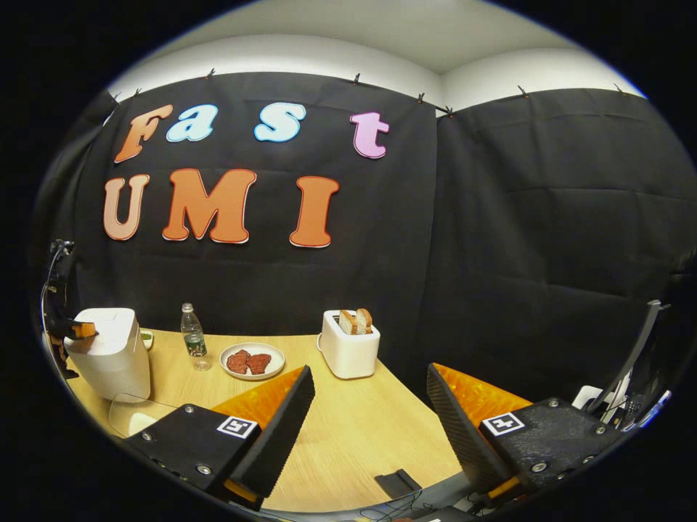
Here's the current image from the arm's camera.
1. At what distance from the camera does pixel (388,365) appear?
109.1 cm
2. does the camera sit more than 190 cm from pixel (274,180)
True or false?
false
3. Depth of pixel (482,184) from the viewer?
81.6 cm
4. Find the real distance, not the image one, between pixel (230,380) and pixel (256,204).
68.4 cm
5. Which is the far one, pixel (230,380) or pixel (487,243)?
pixel (487,243)
